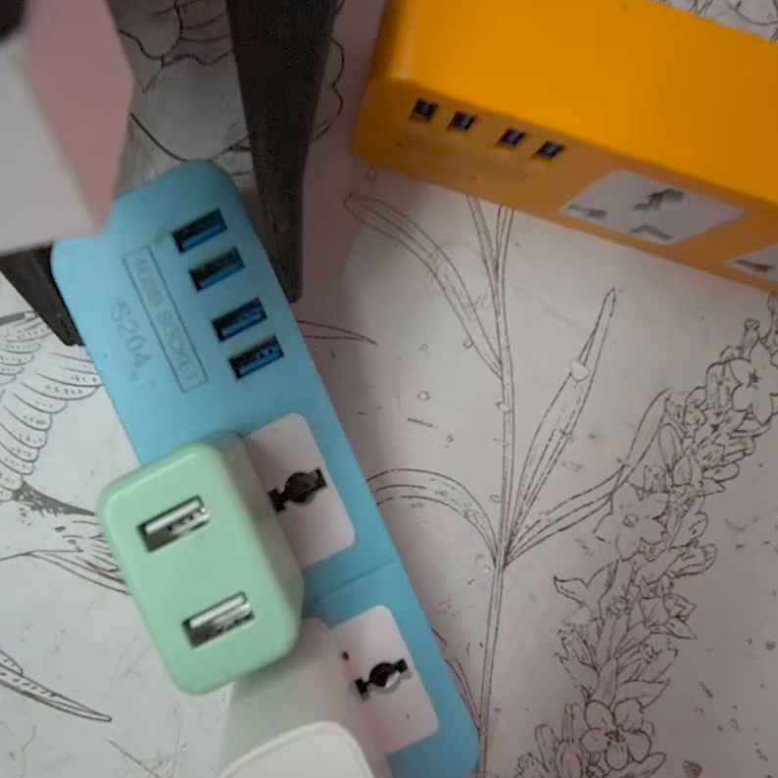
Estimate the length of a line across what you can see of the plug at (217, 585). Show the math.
True size ≈ 4.2 cm
Edge pixels: (159, 458), (256, 671)
Size in pixels = sqrt((256 - 159)^2 + (671 - 458)^2) = 234 px
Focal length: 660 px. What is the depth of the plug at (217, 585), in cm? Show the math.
Distance = focal length * true size / size in pixels = 660 * 4.2 / 234 = 11.8 cm
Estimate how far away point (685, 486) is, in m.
0.20
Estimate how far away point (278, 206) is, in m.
0.15
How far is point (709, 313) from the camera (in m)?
0.20
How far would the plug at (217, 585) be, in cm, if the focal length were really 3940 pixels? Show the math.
Distance = focal length * true size / size in pixels = 3940 * 4.2 / 234 = 70.7 cm
